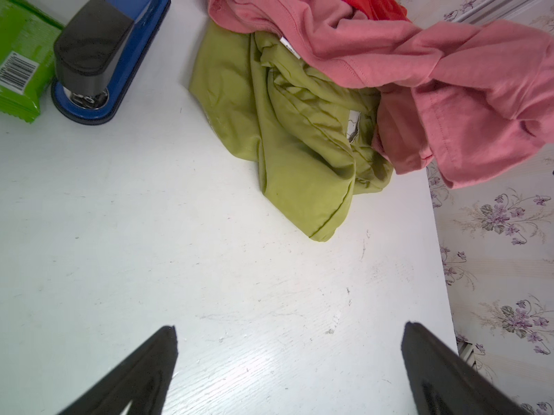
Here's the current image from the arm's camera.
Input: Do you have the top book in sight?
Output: No.
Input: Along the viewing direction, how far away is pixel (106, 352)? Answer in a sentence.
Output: The depth is 19.9 cm.
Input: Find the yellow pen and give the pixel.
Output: I can't spot any yellow pen.
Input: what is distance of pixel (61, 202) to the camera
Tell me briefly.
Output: Close to 19.4 cm.
